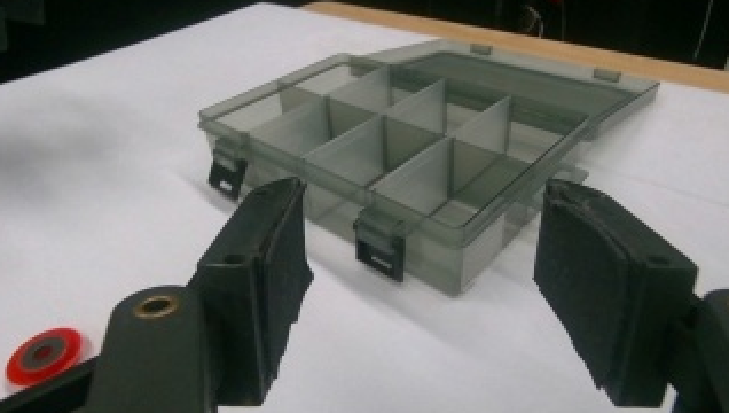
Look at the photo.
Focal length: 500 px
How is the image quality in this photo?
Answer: The image is somewhat soft and grainy, with low detail.
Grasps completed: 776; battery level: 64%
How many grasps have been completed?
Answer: 776 grasps
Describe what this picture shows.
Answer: Two black gripper fingers are spread in front of an open, translucent grey compartment box on a white surface, with a red ring-shaped object at the lower left.
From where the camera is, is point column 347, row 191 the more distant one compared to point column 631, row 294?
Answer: Yes.
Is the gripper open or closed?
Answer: The gripper is open, with a wide gap between its two fingers.
